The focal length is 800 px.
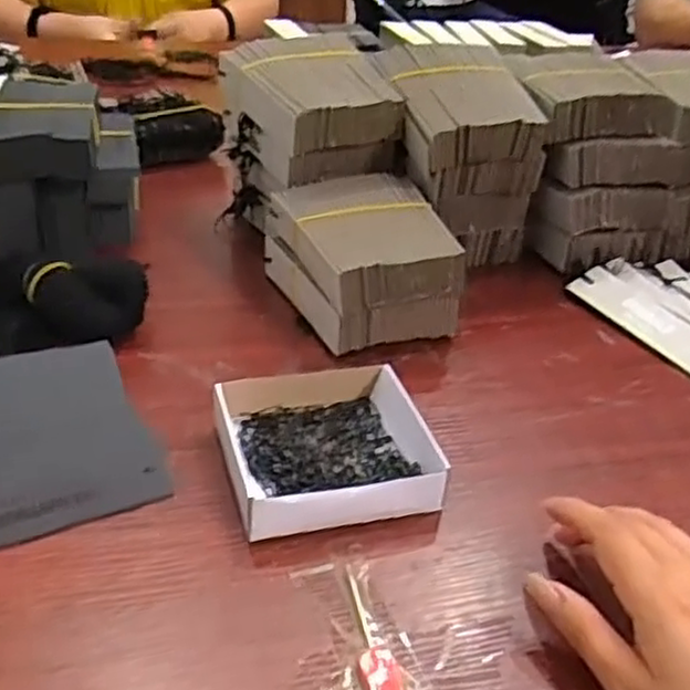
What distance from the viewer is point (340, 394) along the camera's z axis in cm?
48.7

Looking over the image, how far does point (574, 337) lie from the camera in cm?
58.6

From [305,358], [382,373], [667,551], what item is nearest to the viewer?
[667,551]

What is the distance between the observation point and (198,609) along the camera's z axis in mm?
354

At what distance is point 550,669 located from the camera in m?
0.34

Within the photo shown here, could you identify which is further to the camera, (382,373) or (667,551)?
(382,373)

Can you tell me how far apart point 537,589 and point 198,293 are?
0.35m

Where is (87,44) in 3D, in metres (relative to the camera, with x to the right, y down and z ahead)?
(-0.439, -0.513, 1.349)

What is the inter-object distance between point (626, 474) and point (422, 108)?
29.6cm

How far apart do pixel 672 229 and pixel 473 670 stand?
0.46m

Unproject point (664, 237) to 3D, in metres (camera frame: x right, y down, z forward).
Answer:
(0.268, -0.091, 0.673)

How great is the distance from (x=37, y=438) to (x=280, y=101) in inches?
11.76

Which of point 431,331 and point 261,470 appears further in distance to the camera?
point 431,331

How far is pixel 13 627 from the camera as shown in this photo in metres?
0.34

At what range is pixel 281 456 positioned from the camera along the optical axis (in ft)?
1.43

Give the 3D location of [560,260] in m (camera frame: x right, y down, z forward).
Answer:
(0.176, -0.069, 0.655)

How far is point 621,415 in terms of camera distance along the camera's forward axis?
1.677 ft

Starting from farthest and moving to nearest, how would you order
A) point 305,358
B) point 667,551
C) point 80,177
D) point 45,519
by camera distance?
point 80,177 → point 305,358 → point 45,519 → point 667,551

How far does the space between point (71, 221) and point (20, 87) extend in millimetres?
132

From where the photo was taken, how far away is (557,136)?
1.990 ft

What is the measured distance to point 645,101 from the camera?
1.991 ft

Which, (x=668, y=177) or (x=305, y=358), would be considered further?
(x=668, y=177)

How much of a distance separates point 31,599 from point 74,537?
4.1cm
